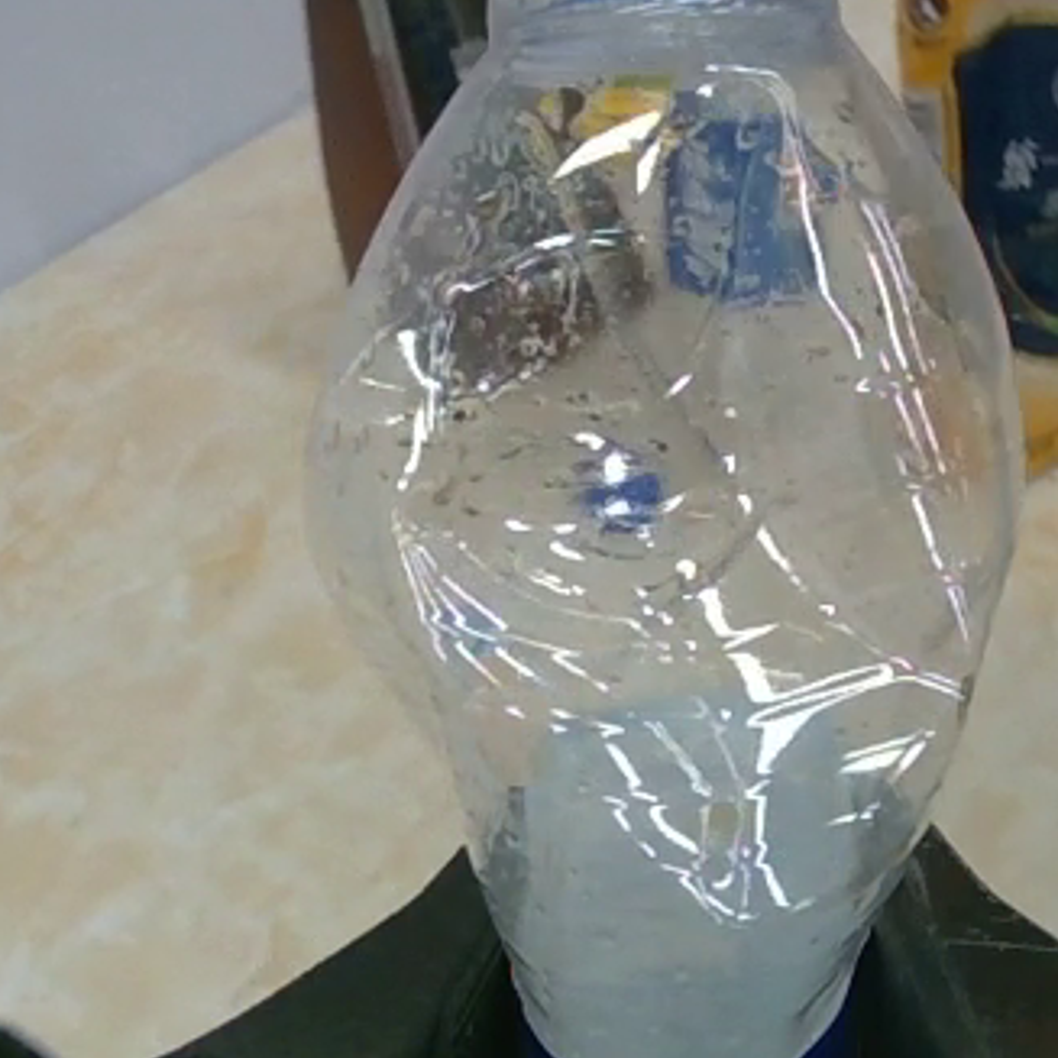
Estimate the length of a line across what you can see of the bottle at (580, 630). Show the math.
Actual size: about 4.4 cm
Edge pixels: (354, 630), (988, 630)
Size in pixels = 988 - 354 = 634 px
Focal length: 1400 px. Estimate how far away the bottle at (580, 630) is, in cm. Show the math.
Depth = focal length * actual size / size in pixels = 1400 * 4.4 / 634 = 9.7 cm
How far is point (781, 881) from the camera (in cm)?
9.2
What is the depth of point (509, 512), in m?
0.09
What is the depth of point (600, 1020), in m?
0.10
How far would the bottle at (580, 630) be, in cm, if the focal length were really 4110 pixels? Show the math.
Depth = focal length * actual size / size in pixels = 4110 * 4.4 / 634 = 28.5 cm
